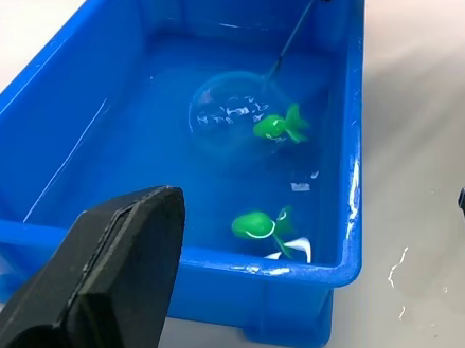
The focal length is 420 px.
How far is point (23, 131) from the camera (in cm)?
21.0
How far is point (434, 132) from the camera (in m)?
0.319
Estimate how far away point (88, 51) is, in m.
0.253
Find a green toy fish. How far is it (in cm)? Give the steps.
Position in the image: (255, 225)
Opposite edges: (238, 237), (292, 231)
Span in pixels = √((292 − 238)² + (237 − 231)²) = 54 px
Actual span ≈ 3.1 cm
Distance from the camera = focal length × actual span / span in pixels = 420 × 3.1 / 54 = 24.1 cm
